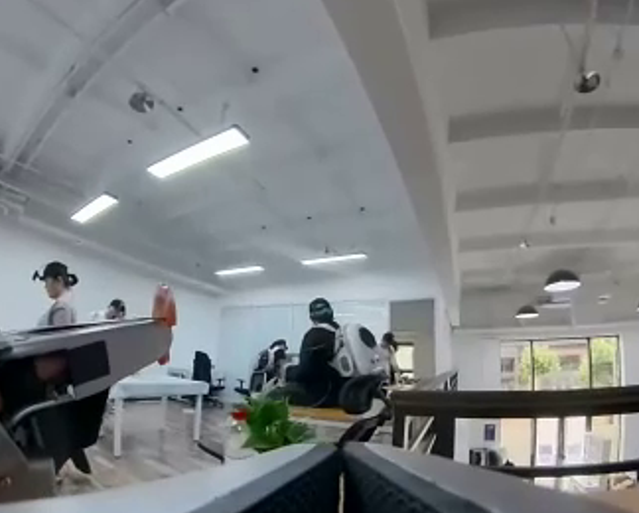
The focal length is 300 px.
**Question:** Along the viewing direction, how far away is the point at <141, 474>? A rough figure will do.
**Answer:** ~7 ft.

**Question:** Depth difference? the point at <529, 314> vs. the point at <190, 139>. A rough figure will do.
**Answer:** ~7 ft.

**Question:** How much distance separates the camera from the point at <115, 446>? A rough figure will do.
**Answer:** ~8 ft.

